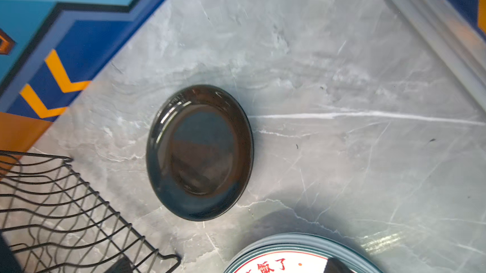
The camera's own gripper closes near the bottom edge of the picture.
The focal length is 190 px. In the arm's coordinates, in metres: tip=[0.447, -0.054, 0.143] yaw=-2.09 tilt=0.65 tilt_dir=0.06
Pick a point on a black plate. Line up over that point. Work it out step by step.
Black plate: at (200, 151)
Going straight down, the gripper lands at: (272, 214)
Offset right in the picture ≈ -0.089 m
Offset up in the picture ≈ 0.070 m
Picture right, in the arm's axes = (cos(yaw), sin(yaw)) = (cos(-2.09), sin(-2.09)) = (-0.496, -0.868)
Picture up, in the arm's axes = (-sin(yaw), cos(yaw)) = (0.868, -0.496)
Move = offset right × picture right + offset up × picture up = -0.089 × (-0.496, -0.868) + 0.070 × (0.868, -0.496) = (0.105, 0.043) m
Target = tip + move = (0.447, -0.054) + (0.105, 0.043) = (0.552, -0.011) m
Distance to move = √(0.105² + 0.043²) = 0.113 m
Already lined up (within 0.02 m)? 0.113 ≥ 0.02, so no
